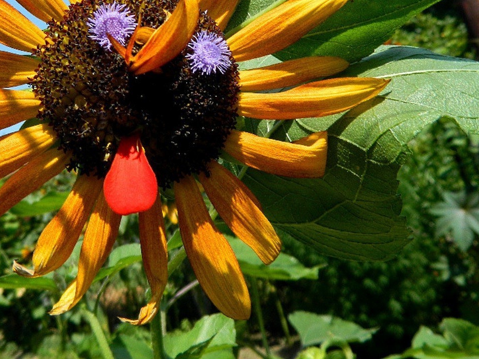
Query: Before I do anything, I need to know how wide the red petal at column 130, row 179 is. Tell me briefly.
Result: Measured across, the red petal at column 130, row 179 comes to 1.5 cm.
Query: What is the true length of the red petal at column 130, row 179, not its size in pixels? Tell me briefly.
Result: The longest visible dimension of the red petal at column 130, row 179 is 2.3 cm.
